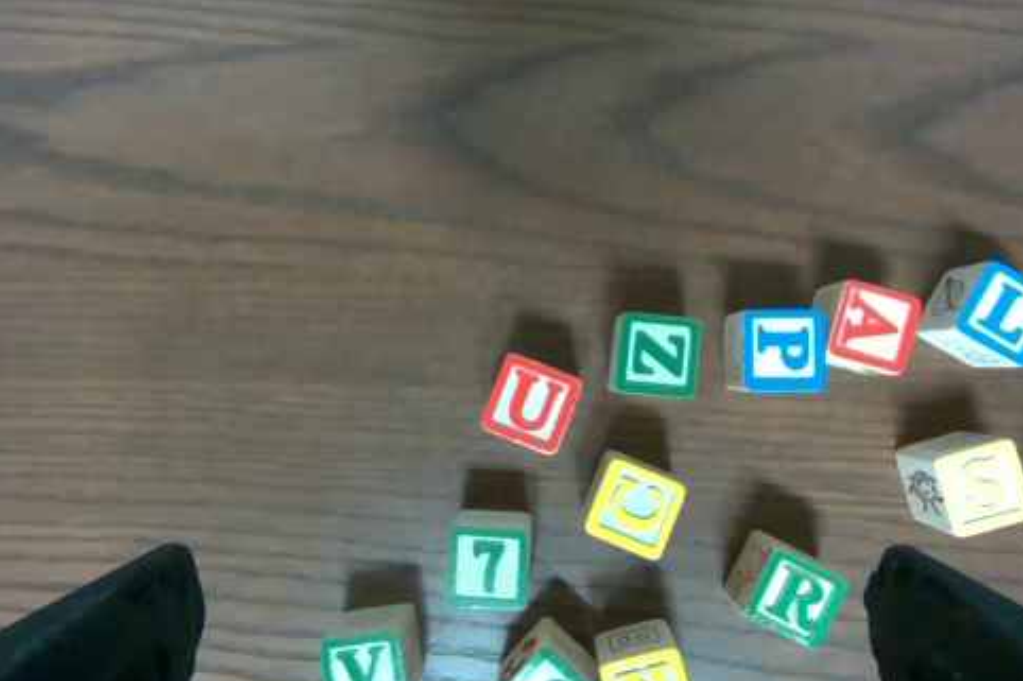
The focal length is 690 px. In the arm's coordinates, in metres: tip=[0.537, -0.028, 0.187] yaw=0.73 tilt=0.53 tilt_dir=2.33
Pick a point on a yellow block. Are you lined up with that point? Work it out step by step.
Yellow block: at (979, 476)
Going straight down, the gripper lands at: (532, 458)
Error right in the image: about 0.164 m
Error up in the image: about -0.003 m
Image right, in the arm's axes = (cos(yaw), sin(yaw)) = (cos(0.73), sin(0.73)) = (0.745, 0.667)
Image up, in the arm's axes = (-sin(yaw), cos(yaw)) = (-0.667, 0.745)
Move = error right * image right + error up * image up = 0.164 * (0.745, 0.667) + (-0.003) * (-0.667, 0.745) = (0.124, 0.107) m
Target = tip + move = (0.537, -0.028) + (0.124, 0.107) = (0.661, 0.079) m
Length of the move = sqrt(0.124^2 + 0.107^2) = 0.164 m
Lined up (within 0.02 m)? 0.164 >= 0.02, so no
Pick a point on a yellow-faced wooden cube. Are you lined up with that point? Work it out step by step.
Yellow-faced wooden cube: at (635, 499)
Going straight down, the gripper lands at: (532, 458)
Error right in the image: about 0.038 m
Error up in the image: about -0.013 m
Image right, in the arm's axes = (cos(yaw), sin(yaw)) = (cos(0.73), sin(0.73)) = (0.745, 0.667)
Image up, in the arm's axes = (-sin(yaw), cos(yaw)) = (-0.667, 0.745)
Move = error right * image right + error up * image up = 0.038 * (0.745, 0.667) + (-0.013) * (-0.667, 0.745) = (0.037, 0.016) m
Target = tip + move = (0.537, -0.028) + (0.037, 0.016) = (0.574, -0.012) m
Length of the move = sqrt(0.037^2 + 0.016^2) = 0.040 m
Lined up (within 0.02 m)? 0.040 >= 0.02, so no
